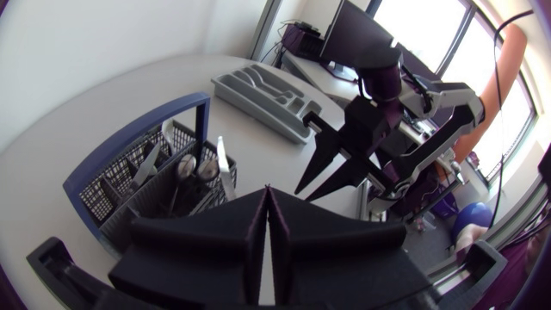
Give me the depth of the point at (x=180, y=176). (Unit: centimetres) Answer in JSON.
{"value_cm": 26.0}
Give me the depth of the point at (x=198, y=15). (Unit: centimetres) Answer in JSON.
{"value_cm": 72.8}
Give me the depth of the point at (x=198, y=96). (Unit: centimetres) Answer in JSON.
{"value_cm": 23.1}
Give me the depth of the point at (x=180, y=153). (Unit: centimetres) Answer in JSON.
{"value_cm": 27.0}
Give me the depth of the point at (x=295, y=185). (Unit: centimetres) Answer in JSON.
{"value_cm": 46.3}
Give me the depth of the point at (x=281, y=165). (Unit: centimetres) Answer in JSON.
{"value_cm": 49.5}
